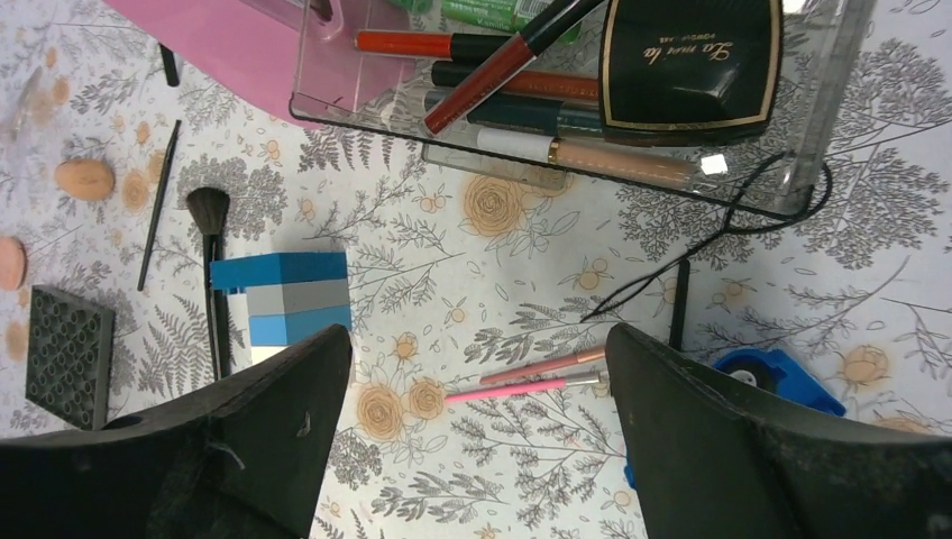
Prompt: Is the black square compact located at <690, 67> beyond where the jaws end up after a 170 mm advance along their pointing direction?
Response: no

Prompt: What is the remaining forward travel for the fingers to reach the blue toy car located at <775, 376>? Tell me briefly.
Response: 18 mm forward.

Prompt: does the gripper need to shift right to line up with the black square compact located at <690, 67>
Response: yes

Prompt: In this picture, the blue toy car located at <775, 376> is left of the gripper or right? Tell me briefly.
Response: Going by the photo, right.

